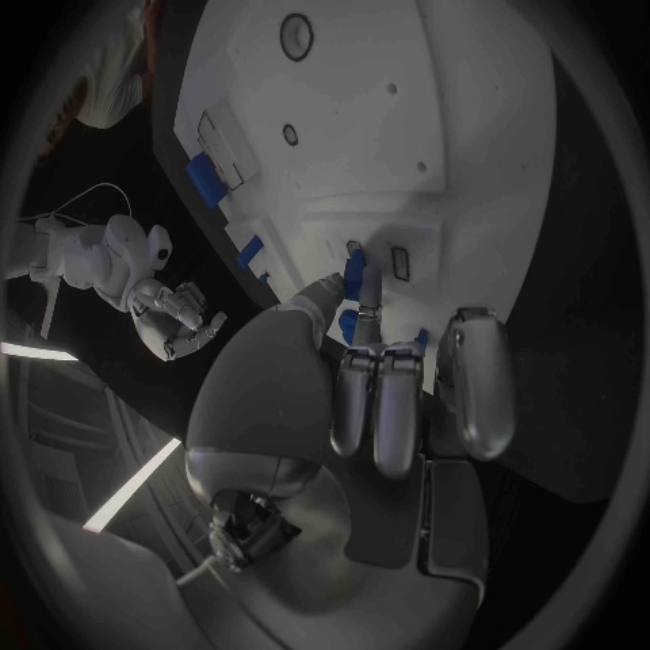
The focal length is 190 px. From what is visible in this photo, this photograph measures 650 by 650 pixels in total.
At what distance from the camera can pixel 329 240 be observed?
14.7cm

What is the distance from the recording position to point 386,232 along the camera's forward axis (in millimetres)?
106

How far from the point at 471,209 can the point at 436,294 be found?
2.09 inches

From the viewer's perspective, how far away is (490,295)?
0.290 ft

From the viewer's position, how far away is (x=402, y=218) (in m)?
0.096

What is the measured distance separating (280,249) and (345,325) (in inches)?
4.49

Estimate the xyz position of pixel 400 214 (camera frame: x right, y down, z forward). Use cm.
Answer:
(4.4, -5.4, 9.8)

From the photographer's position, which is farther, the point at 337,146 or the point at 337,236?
the point at 337,236

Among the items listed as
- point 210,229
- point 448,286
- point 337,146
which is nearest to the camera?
point 337,146

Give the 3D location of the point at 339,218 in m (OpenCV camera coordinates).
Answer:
(0.008, -0.064, 0.126)

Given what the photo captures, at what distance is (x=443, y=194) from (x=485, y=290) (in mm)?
56

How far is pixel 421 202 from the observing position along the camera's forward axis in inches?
3.32

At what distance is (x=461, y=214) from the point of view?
0.242 feet

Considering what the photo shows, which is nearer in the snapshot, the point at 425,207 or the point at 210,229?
the point at 425,207

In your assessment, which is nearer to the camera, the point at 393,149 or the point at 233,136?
the point at 393,149

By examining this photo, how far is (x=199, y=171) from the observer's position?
0.541ft

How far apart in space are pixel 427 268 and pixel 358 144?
0.234 feet

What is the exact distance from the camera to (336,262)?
16.3cm

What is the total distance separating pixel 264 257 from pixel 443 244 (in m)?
0.236

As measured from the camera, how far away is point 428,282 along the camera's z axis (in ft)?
0.358

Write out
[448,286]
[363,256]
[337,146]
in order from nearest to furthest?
[337,146] → [448,286] → [363,256]

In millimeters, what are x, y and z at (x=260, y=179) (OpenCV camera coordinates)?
(-68, -119, 156)

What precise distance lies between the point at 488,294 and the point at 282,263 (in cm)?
22.1
